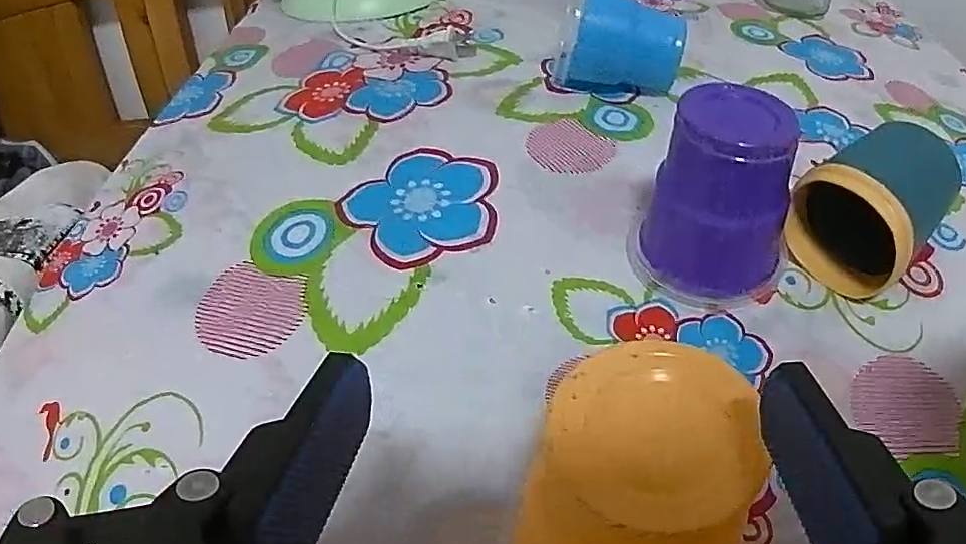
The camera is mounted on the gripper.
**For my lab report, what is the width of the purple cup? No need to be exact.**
Approx. 58 mm.

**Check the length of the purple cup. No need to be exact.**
Approx. 95 mm.

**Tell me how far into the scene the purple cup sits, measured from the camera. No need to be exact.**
Approx. 241 mm.

